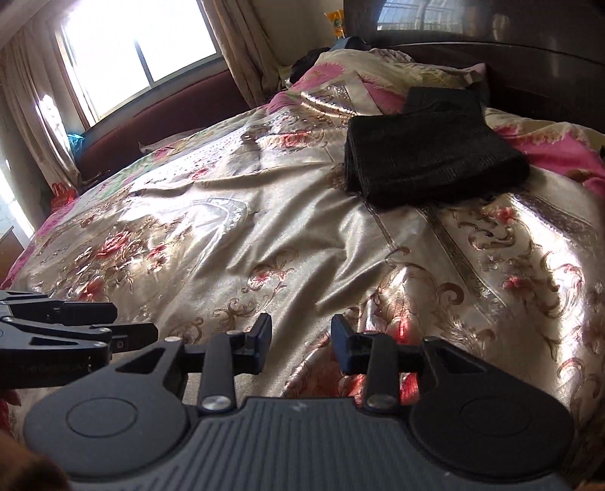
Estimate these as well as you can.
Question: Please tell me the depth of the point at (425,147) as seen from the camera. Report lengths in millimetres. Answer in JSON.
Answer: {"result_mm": 323}

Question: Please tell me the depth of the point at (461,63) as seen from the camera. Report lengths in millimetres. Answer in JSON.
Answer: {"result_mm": 536}

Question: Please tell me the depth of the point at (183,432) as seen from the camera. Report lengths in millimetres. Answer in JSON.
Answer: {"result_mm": 44}

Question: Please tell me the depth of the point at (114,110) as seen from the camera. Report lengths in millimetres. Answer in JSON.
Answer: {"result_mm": 1864}

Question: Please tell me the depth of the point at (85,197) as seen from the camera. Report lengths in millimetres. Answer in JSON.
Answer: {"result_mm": 1111}

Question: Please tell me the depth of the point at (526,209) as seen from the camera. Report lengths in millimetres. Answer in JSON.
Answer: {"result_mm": 202}

